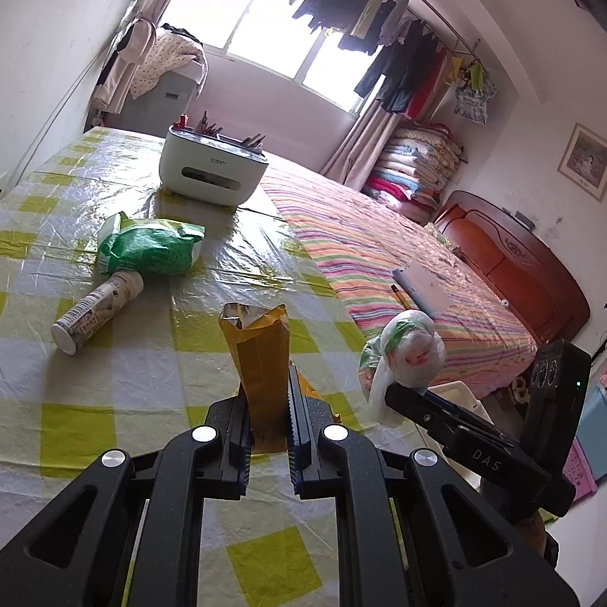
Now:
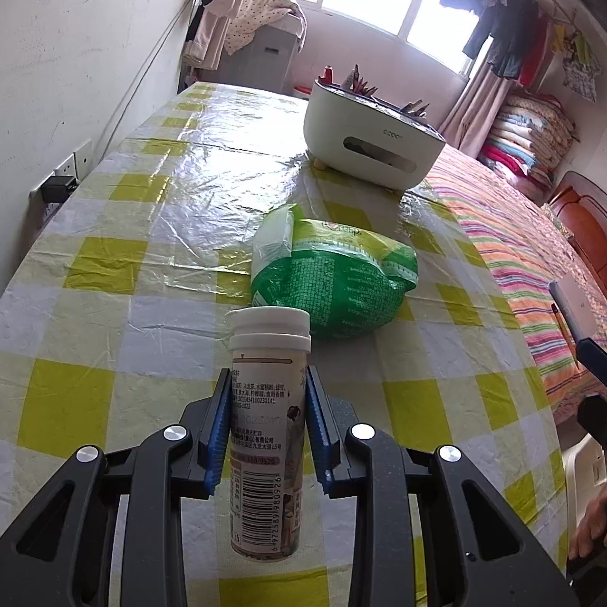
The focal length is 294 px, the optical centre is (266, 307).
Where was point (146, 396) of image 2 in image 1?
[23, 303]
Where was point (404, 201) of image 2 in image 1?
[236, 214]
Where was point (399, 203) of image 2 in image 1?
[232, 216]
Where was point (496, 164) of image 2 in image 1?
[381, 193]
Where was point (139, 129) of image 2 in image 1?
[43, 165]
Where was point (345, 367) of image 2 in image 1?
[143, 298]
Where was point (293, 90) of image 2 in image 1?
hidden
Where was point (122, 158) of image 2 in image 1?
[29, 185]
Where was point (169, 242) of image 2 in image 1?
[50, 235]
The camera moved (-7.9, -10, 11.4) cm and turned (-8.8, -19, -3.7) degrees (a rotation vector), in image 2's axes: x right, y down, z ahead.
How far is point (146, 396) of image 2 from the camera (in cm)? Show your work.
In image 1: (23, 303)
Lens distortion: too large to triangulate
Depth by eye ≈ 14.6 cm
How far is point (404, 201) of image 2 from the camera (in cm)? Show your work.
In image 1: (236, 214)
Lens distortion: too large to triangulate
Depth by eye ≈ 39.8 cm
